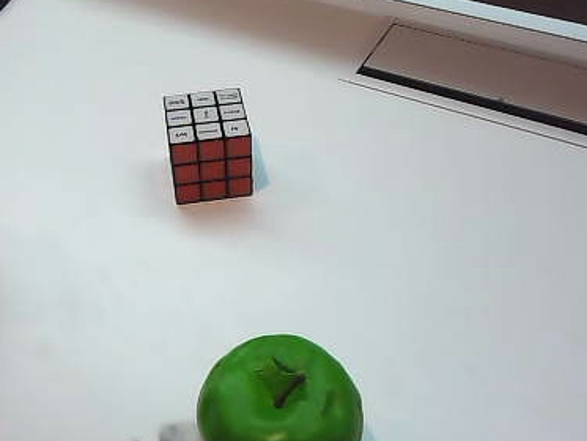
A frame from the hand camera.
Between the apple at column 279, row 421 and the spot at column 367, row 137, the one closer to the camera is the apple at column 279, row 421.
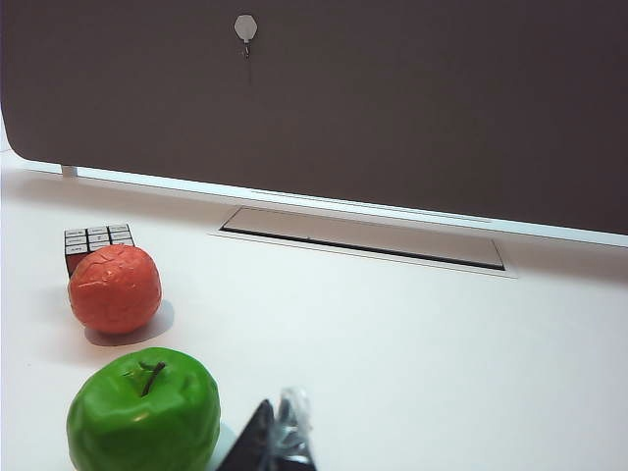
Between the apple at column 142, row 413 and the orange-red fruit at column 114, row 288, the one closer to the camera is the apple.
